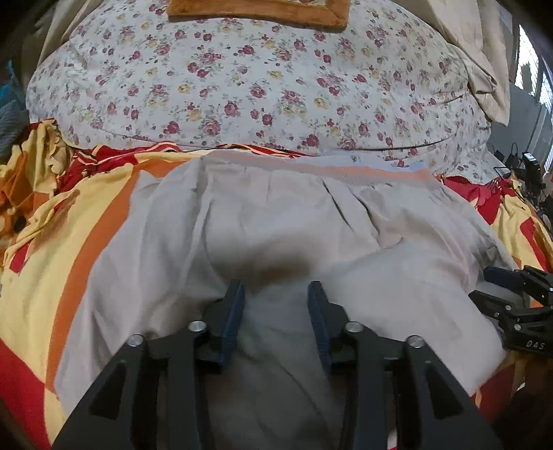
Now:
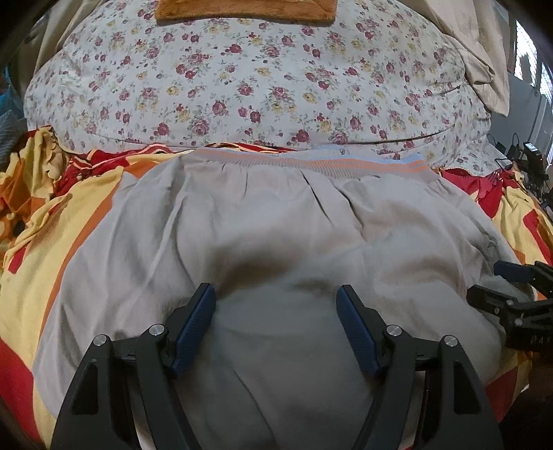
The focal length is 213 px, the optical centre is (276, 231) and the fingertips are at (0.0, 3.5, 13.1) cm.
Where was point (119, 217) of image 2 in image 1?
[147, 218]
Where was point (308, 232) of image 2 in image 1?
[331, 237]
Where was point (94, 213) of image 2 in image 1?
[105, 212]
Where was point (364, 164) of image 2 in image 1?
[375, 172]
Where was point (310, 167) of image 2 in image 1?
[327, 173]
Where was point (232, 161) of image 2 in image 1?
[254, 164]
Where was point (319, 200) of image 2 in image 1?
[338, 206]
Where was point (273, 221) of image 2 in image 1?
[302, 225]
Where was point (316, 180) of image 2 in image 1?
[336, 187]
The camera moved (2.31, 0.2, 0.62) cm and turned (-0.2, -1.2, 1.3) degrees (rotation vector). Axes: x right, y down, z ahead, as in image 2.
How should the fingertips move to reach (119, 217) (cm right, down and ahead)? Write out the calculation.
Match in image 1: (147, 218)
Lens distortion: too large to triangulate
Depth ≈ 11.2 cm
Right of the camera ≈ -10.3 cm
Down from the camera ≈ -0.9 cm
From the fingertips = (right, down, depth) - fingertips = (-10.3, -0.9, 11.2) - (0.0, 3.5, 13.1) = (-10.3, -4.4, -1.9) cm
Between the fingers? no
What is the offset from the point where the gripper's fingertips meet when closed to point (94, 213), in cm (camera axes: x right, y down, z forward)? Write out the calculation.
Match in image 1: (105, 212)
Lens distortion: too large to triangulate
Depth ≈ 18.0 cm
Right of the camera ≈ -21.3 cm
Down from the camera ≈ -2.1 cm
From the fingertips = (right, down, depth) - fingertips = (-21.3, -2.1, 18.0) - (0.0, 3.5, 13.1) = (-21.3, -5.6, 4.9) cm
Between the fingers? no
